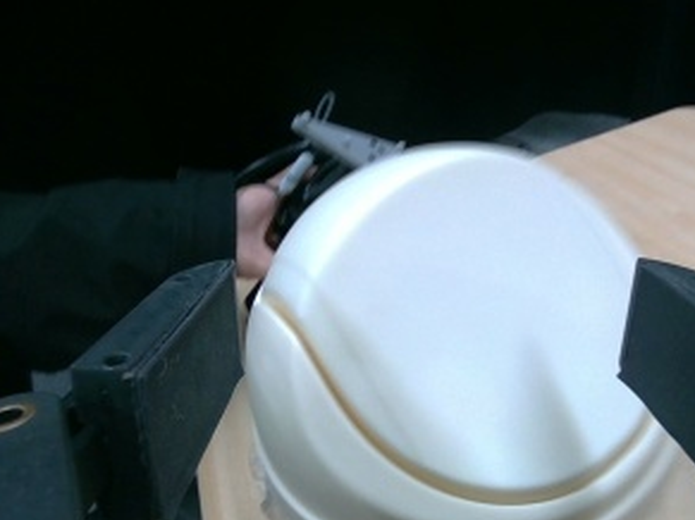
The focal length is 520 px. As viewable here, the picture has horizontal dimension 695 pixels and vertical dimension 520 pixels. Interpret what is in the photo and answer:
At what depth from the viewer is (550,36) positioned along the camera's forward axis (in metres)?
1.461

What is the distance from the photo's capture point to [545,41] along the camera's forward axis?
146.8cm

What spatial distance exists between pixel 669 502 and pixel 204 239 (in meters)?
0.297

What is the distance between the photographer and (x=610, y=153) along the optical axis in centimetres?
51.8

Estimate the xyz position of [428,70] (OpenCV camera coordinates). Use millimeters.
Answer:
(212, -492, 1326)

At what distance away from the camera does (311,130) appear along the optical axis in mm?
335

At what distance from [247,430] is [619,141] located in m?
0.471

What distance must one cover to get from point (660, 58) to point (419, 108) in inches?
26.50

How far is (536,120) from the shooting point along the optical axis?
159.3cm

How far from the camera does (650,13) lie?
1.282 meters

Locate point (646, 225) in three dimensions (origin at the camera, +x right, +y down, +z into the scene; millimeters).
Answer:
(250, -29, 413)

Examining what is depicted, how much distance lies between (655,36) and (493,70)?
1.414 feet

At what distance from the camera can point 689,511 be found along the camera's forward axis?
236 millimetres

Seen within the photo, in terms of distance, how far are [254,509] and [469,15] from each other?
4.355 ft

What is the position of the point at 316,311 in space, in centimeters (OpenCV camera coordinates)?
(-0.8, 1.4, 14.6)

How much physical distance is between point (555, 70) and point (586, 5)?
0.193m

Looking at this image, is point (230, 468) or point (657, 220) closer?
point (230, 468)

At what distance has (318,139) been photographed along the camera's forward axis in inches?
13.05

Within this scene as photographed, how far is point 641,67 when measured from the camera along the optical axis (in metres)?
1.369
